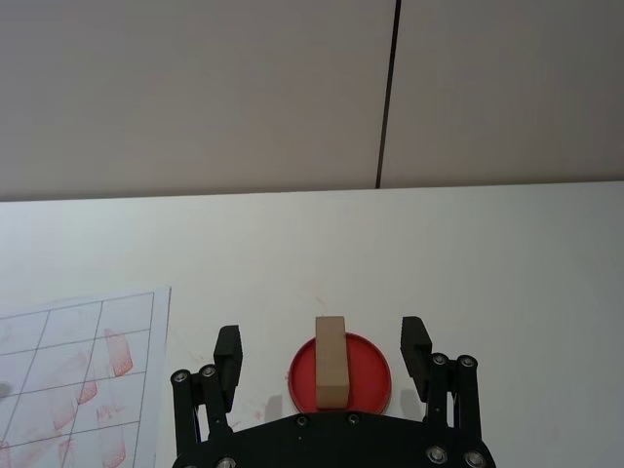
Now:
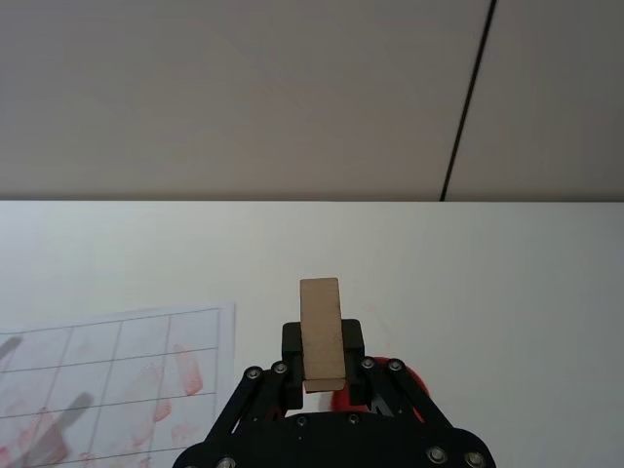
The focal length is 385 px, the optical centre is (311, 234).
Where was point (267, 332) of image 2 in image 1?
[203, 312]
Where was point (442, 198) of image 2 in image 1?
[377, 185]
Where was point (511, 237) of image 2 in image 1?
[439, 217]
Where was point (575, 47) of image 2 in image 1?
[474, 36]
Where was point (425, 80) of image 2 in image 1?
[347, 68]
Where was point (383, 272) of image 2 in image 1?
[318, 252]
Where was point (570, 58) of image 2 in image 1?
[472, 46]
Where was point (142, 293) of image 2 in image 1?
[75, 282]
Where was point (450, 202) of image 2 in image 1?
[384, 189]
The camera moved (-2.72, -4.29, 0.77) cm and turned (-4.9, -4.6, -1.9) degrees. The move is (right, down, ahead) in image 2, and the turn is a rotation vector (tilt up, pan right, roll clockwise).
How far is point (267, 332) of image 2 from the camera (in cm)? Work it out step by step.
Same point in image 1: (203, 312)
Lens distortion: small
With the camera's turn undone = (203, 312) rotated by (4.9, 4.6, 1.9) degrees = (235, 274)
Shift in y = 274 − 332 = -58 px
Pixels from centre = 274 − 234 = 40 px
Depth = (focal length × move down − pixels from centre × move ahead) / shift = (385 × (-4.29) − 40 × 0.77) / (-58) = (-1651.65 − 30.8) / (-58) = -1682.45 / (-58) = 29.0 cm
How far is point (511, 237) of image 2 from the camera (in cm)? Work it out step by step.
Same point in image 1: (439, 217)
Lens distortion: small
With the camera's turn undone = (439, 217) rotated by (4.9, 4.6, 1.9) degrees = (476, 188)
Shift in y = 188 − 237 = -49 px
Pixels from centre = 188 − 234 = -46 px
Depth = (focal length × move down − pixels from centre × move ahead) / shift = (385 × (-4.29) − (-46) × 0.77) / (-49) = (-1651.65 − (-35.42)) / (-49) = -1616.23 / (-49) = 33.0 cm
